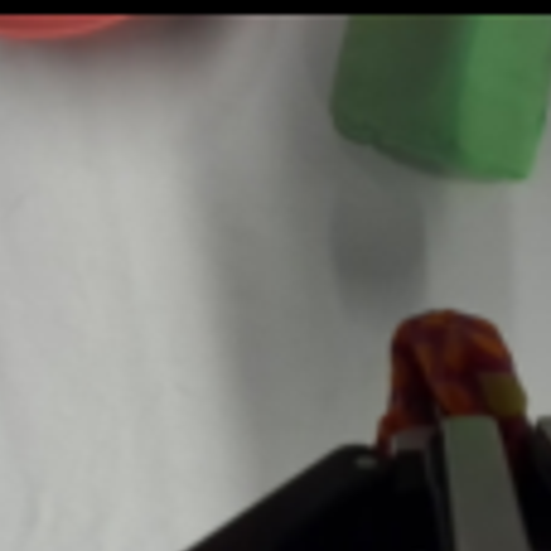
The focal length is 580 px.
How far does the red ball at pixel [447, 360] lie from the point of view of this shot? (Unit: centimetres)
13.7 centimetres.

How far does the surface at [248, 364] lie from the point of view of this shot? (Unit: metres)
0.311 metres.

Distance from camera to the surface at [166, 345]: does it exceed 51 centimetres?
No.

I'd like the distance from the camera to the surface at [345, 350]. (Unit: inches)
12.0 inches.

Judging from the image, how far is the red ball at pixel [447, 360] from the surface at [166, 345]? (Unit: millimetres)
202 millimetres.

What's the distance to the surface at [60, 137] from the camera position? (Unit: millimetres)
302 millimetres.

